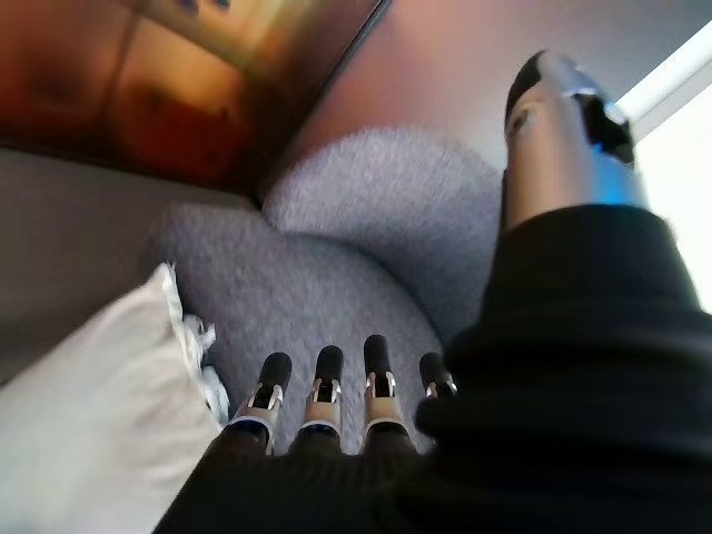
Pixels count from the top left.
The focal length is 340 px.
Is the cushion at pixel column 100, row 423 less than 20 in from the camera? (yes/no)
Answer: yes
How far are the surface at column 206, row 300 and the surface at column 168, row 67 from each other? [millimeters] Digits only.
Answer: 707
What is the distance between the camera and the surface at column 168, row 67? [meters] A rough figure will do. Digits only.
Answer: 0.81
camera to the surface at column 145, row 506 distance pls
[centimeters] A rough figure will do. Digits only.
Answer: 29
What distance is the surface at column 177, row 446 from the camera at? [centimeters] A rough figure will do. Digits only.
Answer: 31
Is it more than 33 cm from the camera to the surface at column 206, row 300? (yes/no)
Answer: yes
